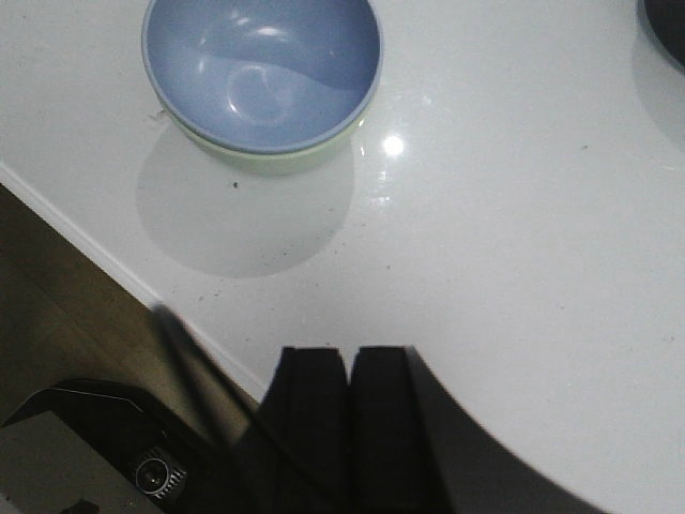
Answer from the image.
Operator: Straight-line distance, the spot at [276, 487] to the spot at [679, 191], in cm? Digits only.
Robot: 39
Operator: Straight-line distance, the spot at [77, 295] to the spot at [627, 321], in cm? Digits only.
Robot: 101
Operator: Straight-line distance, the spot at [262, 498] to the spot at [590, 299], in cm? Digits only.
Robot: 31
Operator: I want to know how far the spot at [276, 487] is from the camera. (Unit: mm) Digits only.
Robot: 75
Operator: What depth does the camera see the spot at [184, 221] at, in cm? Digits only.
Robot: 34
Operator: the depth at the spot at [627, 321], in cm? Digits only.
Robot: 33
